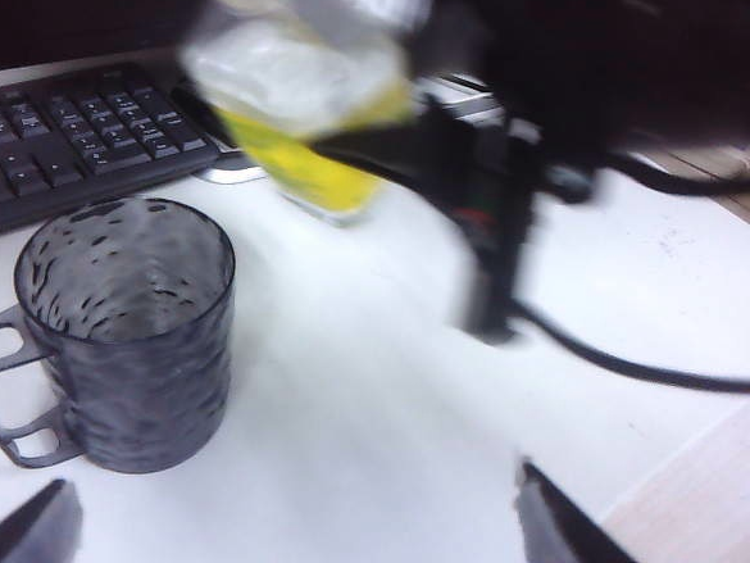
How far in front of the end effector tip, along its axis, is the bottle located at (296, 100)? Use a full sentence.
Looking down the gripper's axis, the fingertips are behind the bottle located at (296, 100) by 12.9 cm.
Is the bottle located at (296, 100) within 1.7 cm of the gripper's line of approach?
No.
